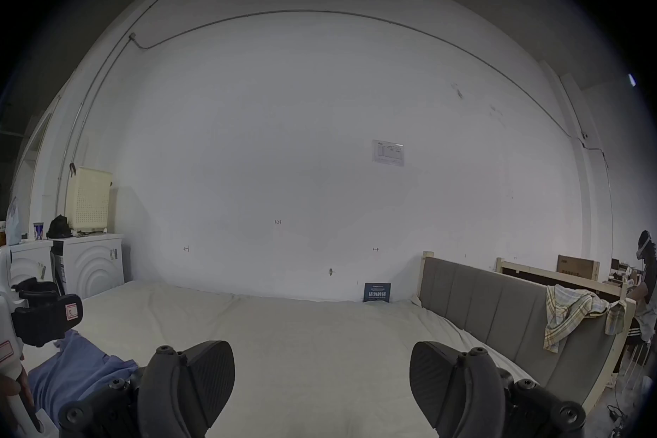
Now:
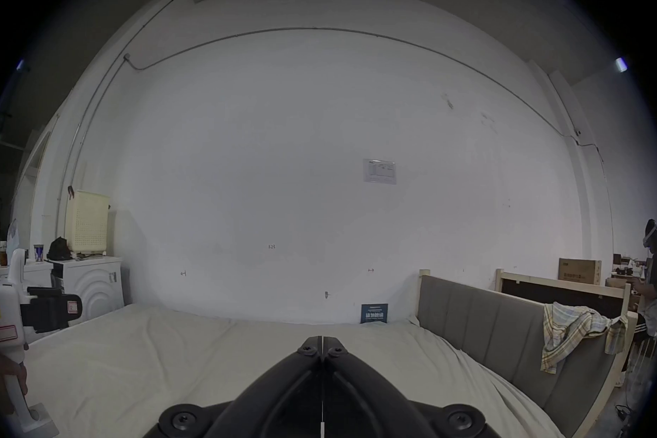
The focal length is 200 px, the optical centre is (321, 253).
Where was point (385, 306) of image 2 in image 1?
[388, 285]
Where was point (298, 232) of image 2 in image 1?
[305, 208]
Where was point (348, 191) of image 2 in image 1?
[356, 170]
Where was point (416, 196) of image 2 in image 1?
[422, 180]
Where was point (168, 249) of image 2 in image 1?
[171, 225]
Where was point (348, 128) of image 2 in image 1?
[358, 109]
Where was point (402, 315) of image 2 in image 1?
[405, 295]
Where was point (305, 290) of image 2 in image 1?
[309, 267]
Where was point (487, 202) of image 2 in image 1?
[490, 192]
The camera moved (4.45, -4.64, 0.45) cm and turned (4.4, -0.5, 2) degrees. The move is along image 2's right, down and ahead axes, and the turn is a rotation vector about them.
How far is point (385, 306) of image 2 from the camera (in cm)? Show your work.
In image 1: (388, 285)
Lens distortion: small
Corrected for the turn = (388, 285) rotated by (-4.4, 0.5, -2) degrees = (392, 299)
Parallax in x = 392 - 385 = 7 px, too small to triangulate
Estimated depth ≈ 122.2 cm
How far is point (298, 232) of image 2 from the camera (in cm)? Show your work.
In image 1: (305, 208)
Lens distortion: small
Corrected for the turn = (305, 208) rotated by (-4.4, 0.5, -2) degrees = (306, 224)
Parallax in x = 306 - 298 = 8 px, too small to triangulate
Estimated depth ≈ 119.5 cm
